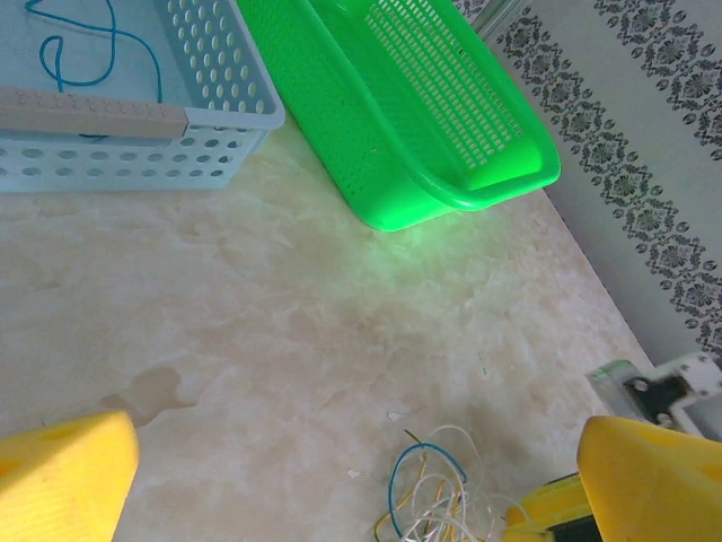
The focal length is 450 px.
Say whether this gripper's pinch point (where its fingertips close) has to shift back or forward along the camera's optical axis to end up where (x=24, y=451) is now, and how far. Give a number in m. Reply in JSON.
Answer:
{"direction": "back", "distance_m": 0.020}

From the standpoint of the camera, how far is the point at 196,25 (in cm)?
32.1

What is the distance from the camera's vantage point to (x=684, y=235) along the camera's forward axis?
0.594 meters

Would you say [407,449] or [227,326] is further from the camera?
[407,449]

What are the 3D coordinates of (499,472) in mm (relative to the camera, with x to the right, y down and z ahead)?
(111, 151, 336)

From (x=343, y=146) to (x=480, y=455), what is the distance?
262 millimetres

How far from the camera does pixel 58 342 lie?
0.218 m

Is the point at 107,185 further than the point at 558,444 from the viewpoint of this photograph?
No

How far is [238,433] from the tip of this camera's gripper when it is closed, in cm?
17.3

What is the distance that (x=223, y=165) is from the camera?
288 mm

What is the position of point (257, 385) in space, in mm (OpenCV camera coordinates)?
(-57, 66, 264)

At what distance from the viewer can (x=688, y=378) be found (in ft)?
0.716

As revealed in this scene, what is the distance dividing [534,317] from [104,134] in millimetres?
419

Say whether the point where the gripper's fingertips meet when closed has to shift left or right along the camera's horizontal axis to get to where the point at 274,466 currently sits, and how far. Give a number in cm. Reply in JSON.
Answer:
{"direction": "left", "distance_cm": 4.5}

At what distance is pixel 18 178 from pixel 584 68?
727 millimetres

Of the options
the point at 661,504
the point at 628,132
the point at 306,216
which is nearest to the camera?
the point at 661,504

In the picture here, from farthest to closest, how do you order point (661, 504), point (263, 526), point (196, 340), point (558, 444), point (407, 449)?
1. point (558, 444)
2. point (407, 449)
3. point (196, 340)
4. point (263, 526)
5. point (661, 504)

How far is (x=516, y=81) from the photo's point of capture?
742 mm

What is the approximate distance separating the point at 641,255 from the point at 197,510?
0.661m

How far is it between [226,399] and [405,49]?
0.463m

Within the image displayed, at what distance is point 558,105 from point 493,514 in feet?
2.046

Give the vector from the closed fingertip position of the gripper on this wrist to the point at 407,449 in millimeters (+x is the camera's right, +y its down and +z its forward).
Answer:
(36, 84, 205)

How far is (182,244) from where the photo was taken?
281mm

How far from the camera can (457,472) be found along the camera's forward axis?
31.4 centimetres

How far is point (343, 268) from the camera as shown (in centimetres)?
34.9

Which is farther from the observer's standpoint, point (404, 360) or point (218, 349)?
point (404, 360)

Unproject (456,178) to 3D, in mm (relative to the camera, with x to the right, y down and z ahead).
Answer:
(118, -109, 507)
